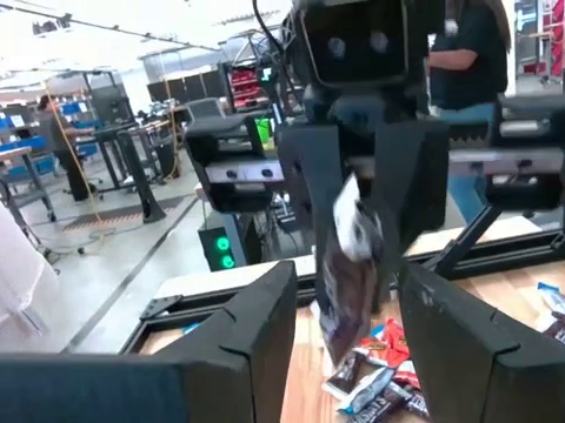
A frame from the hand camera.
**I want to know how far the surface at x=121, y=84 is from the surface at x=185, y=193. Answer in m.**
1.58 m

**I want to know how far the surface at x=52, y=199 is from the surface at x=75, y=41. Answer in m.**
2.07 m

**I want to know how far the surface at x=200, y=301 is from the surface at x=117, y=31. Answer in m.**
5.12 m

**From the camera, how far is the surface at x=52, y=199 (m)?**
5.40 m

